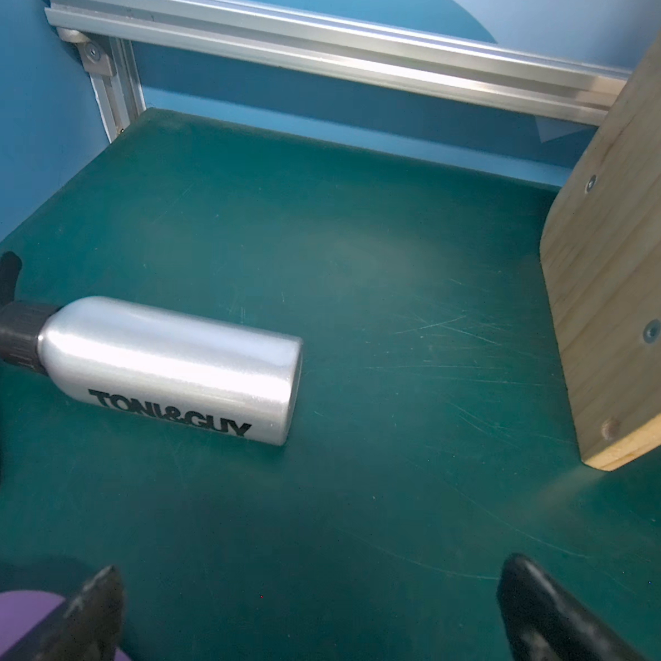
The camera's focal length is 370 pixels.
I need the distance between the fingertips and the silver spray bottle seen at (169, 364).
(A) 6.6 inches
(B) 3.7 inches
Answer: (B)
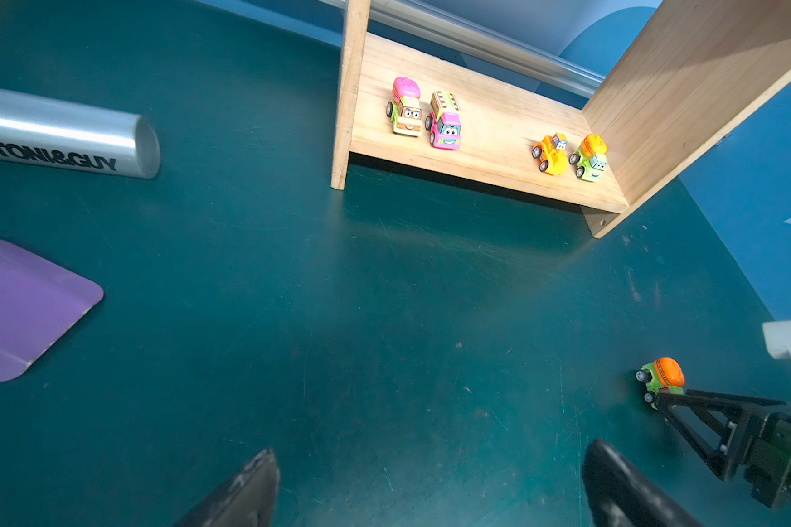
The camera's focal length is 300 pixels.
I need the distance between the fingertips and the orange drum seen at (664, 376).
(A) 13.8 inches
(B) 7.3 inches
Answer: (A)
